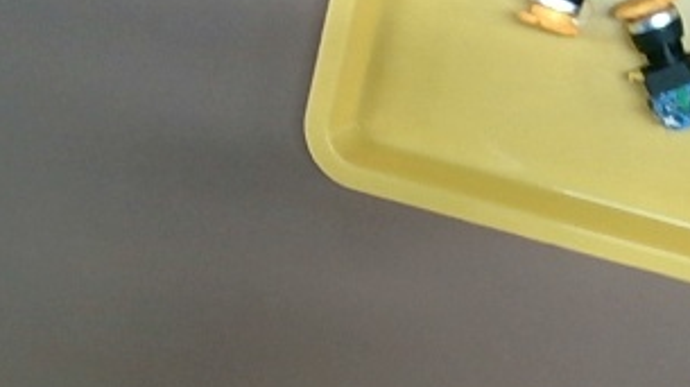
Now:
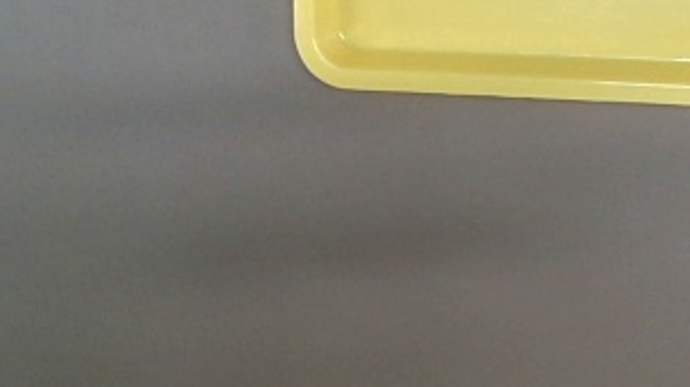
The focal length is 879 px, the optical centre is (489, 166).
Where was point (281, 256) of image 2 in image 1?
[230, 345]
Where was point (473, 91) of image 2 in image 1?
[492, 223]
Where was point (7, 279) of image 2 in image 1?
out of view
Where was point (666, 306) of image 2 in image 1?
out of view
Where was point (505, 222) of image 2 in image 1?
[490, 364]
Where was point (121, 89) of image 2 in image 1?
[88, 123]
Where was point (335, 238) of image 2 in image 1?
[297, 339]
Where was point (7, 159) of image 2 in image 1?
out of view
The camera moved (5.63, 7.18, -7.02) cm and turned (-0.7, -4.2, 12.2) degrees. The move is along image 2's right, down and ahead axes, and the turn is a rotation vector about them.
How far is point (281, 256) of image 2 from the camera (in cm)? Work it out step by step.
Match in image 1: (230, 345)
Lens distortion: small
Without the rotation = (230, 345) rotated by (0.7, 4.2, -12.2) degrees = (340, 374)
Shift in y = 374 − 256 = 118 px
Pixels from centre = 374 − 166 = 208 px
Depth = (focal length × move down − pixels from centre × move ahead) ÷ shift = (879 × 7.18 − 208 × (-7.02)) ÷ 118 = (6311.22 − (-1460.16)) ÷ 118 = 7771.38 ÷ 118 = 65.9 cm
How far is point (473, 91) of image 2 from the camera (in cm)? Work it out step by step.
Match in image 1: (492, 223)
Lens distortion: small
Without the rotation = (492, 223) rotated by (0.7, 4.2, -12.2) degrees = (567, 204)
Shift in y = 204 − 91 = 113 px
Pixels from centre = 204 − 166 = 38 px
Depth = (focal length × move down − pixels from centre × move ahead) ÷ shift = (879 × 7.18 − 38 × (-7.02)) ÷ 113 = (6311.22 − (-266.76)) ÷ 113 = 6577.98 ÷ 113 = 58.2 cm
